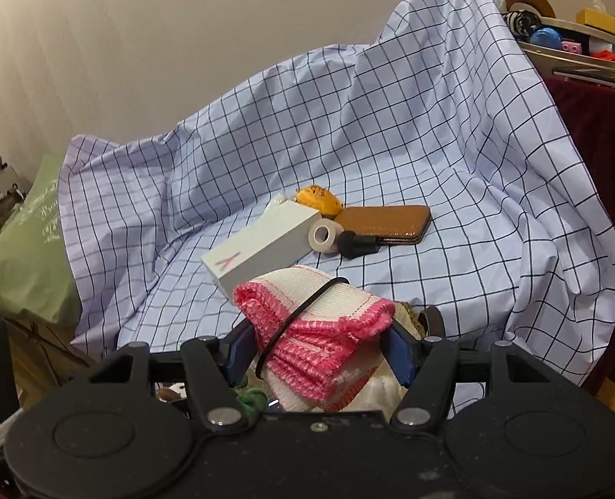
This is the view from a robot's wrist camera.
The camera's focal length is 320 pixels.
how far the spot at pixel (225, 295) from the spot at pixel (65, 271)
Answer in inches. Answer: 12.2 inches
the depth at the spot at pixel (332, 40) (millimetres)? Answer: 571 millimetres
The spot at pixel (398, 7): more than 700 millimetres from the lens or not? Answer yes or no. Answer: no
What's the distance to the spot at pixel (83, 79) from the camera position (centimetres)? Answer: 58.9 centimetres
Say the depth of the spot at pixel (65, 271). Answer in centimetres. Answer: 44.8 centimetres
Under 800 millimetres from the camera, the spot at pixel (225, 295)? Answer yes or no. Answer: yes
